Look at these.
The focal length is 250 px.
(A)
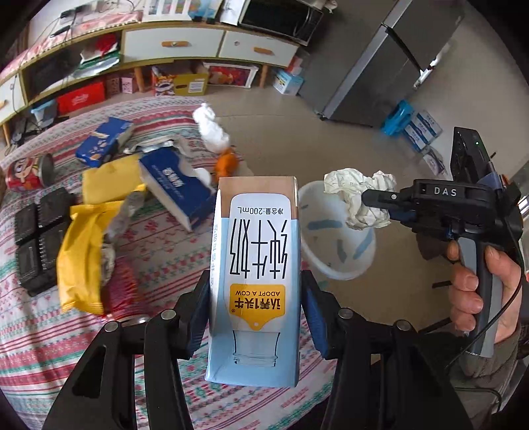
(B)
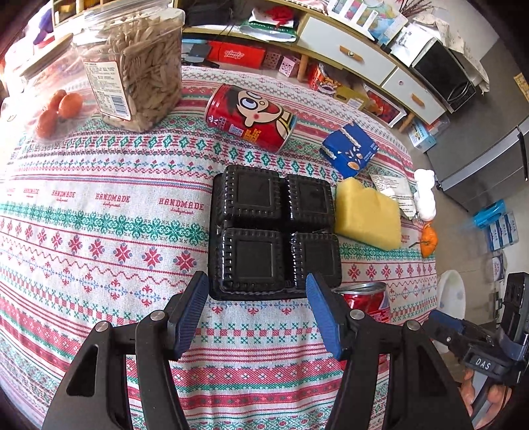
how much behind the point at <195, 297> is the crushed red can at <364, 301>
7 cm
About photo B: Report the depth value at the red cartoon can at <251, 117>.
18 cm
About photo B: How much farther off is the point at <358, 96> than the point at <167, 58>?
64 cm
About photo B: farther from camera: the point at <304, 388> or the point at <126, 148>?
the point at <126, 148>
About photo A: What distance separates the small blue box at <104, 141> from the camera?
23 cm
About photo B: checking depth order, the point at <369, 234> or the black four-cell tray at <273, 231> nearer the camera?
the black four-cell tray at <273, 231>
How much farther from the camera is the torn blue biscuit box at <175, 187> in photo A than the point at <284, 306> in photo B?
4 cm
